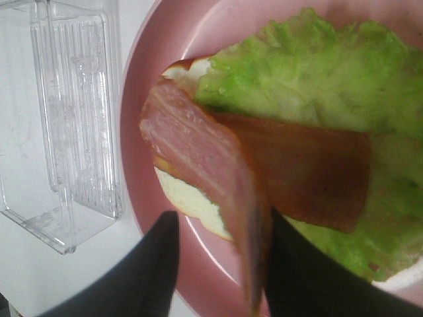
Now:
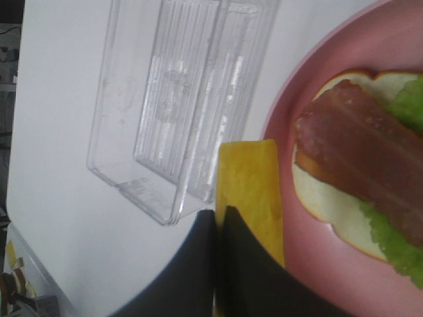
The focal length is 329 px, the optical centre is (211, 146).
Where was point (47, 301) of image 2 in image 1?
out of view
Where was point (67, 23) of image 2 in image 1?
out of view
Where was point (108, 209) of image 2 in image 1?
[45, 243]
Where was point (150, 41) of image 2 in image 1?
[30, 70]
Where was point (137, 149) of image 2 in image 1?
[49, 179]
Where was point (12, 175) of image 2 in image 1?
out of view
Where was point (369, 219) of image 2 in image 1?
[215, 206]
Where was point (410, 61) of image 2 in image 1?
[221, 43]
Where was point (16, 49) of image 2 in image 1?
out of view
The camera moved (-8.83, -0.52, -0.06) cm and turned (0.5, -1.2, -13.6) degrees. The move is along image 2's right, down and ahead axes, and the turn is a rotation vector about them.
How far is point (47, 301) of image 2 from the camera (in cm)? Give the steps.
Match in image 1: out of view, so can't triangulate
Depth ≈ 54.4 cm
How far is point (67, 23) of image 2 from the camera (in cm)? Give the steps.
Match in image 1: out of view, so can't triangulate
Depth ≈ 45.2 cm
